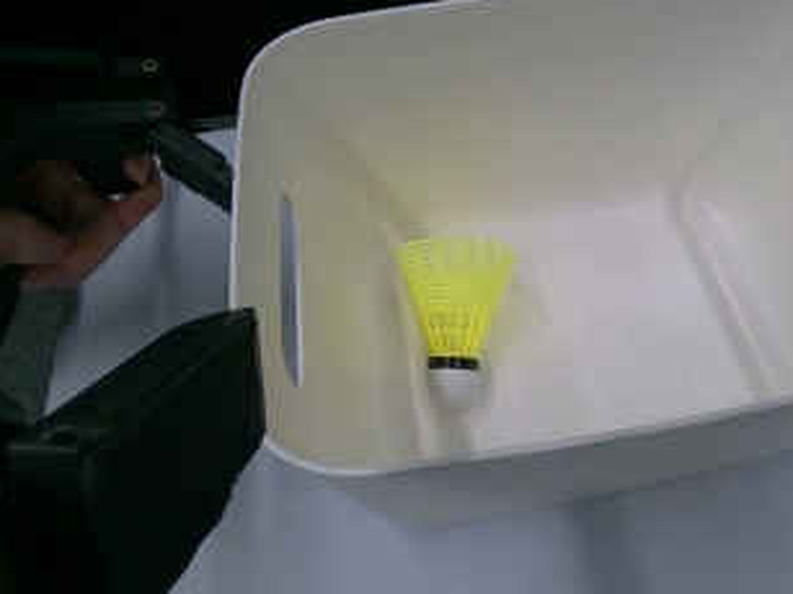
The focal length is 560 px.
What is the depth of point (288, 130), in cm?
23.5
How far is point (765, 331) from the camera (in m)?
0.310
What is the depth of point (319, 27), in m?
0.225
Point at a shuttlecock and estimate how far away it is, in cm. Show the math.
Position in the image: (453, 306)
Opposite edges: (455, 238), (455, 404)
Size in pixels = 404 − 238 = 166 px
True size ≈ 8.7 cm
Distance = focal length × true size ÷ size in pixels = 560 × 8.7 ÷ 166 = 29.3 cm
